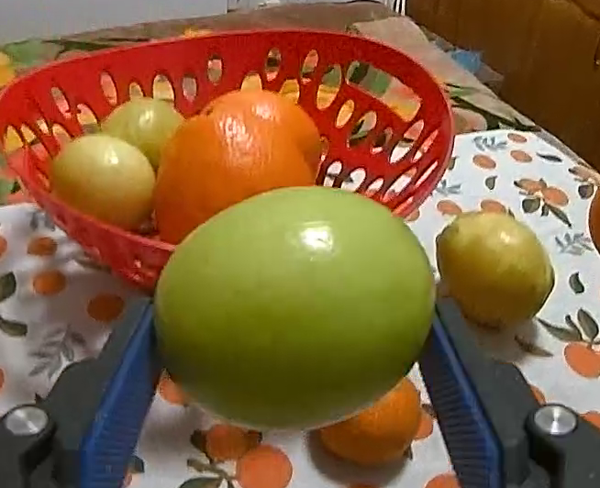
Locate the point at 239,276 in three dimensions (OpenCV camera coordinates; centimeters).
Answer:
(-1.0, 0.6, 9.7)

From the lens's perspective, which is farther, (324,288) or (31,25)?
(31,25)

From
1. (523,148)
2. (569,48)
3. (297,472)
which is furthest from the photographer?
(569,48)

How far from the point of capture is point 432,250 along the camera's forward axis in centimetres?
36.5

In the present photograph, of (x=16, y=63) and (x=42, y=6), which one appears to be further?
(x=42, y=6)

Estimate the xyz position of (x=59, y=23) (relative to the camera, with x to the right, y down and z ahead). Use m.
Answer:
(-0.921, -0.812, 1.880)

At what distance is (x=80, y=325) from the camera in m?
0.287

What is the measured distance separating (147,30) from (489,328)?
49.51 inches

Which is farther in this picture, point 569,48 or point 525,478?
point 569,48

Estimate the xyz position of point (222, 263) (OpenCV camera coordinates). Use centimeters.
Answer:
(-1.4, 0.4, 10.0)

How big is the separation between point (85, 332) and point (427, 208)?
0.809 ft

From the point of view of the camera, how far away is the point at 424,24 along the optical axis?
2186 millimetres

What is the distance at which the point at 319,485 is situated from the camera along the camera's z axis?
23.3 cm

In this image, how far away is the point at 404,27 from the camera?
1454 mm

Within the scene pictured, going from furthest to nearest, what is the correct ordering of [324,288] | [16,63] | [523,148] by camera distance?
[16,63]
[523,148]
[324,288]

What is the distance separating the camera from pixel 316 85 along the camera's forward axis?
385mm

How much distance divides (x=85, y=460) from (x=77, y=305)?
239mm

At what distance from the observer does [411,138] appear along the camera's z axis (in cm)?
41.7

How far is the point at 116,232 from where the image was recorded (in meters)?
0.198

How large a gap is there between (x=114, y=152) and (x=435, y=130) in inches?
6.82

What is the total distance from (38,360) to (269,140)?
6.42 inches

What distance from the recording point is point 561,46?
1.541 metres

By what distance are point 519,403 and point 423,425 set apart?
18.8cm
